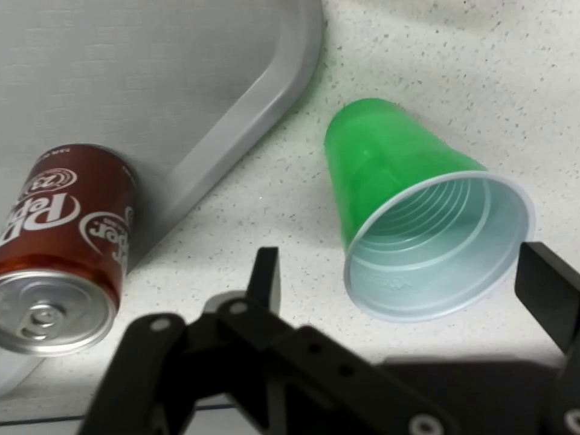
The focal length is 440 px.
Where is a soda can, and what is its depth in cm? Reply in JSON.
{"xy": [47, 284], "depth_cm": 17.9}
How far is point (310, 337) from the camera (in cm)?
9.2
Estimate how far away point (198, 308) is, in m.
0.357
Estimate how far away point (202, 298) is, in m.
0.352
